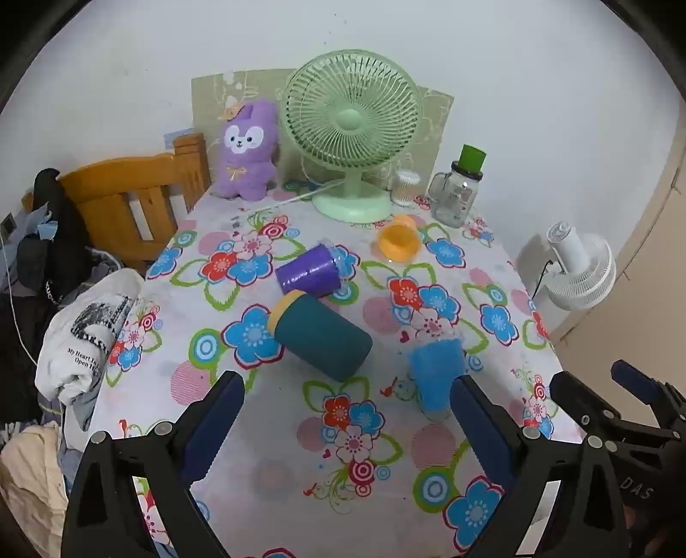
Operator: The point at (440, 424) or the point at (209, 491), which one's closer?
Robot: point at (209, 491)
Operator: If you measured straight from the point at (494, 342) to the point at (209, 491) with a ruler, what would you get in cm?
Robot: 42.7
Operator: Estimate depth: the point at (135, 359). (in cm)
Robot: 26.5
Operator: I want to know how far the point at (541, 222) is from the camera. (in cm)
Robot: 68.6
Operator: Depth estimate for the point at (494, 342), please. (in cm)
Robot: 35.7
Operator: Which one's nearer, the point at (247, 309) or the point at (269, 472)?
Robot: point at (269, 472)
